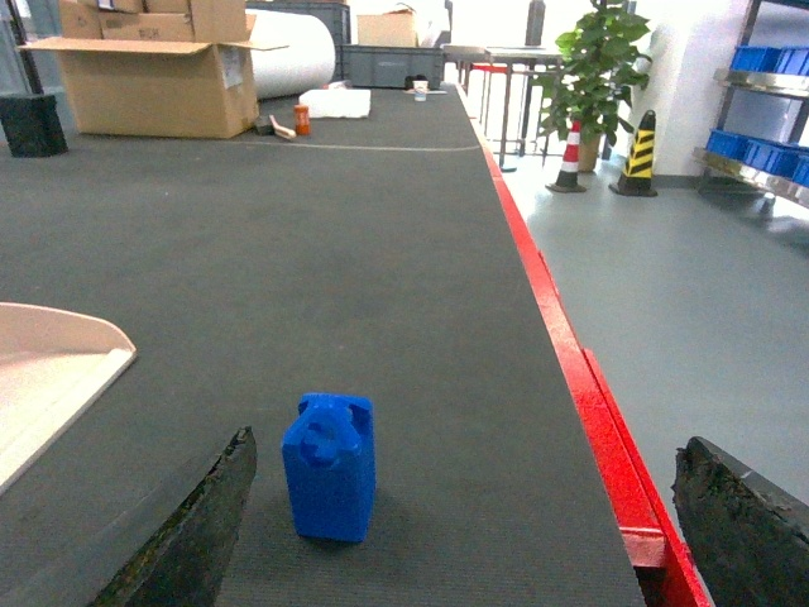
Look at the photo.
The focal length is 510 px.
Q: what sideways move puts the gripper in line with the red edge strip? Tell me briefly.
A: Something like 13.9 centimetres right.
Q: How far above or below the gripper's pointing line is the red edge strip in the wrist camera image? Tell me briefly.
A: 20.9 centimetres down.
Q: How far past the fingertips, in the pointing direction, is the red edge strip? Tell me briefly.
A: That'd be 12.5 centimetres.
